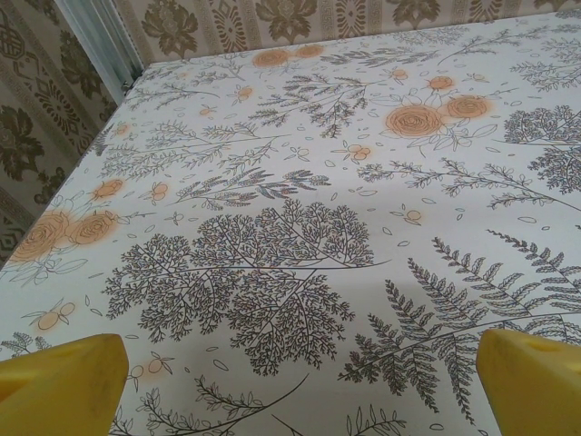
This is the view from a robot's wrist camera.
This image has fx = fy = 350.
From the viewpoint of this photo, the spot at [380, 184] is 22 cm away.
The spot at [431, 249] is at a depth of 19 cm.
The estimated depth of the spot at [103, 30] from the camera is 39 cm.
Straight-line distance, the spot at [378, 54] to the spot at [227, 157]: 18 cm.
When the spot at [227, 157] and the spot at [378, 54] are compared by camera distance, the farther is the spot at [378, 54].
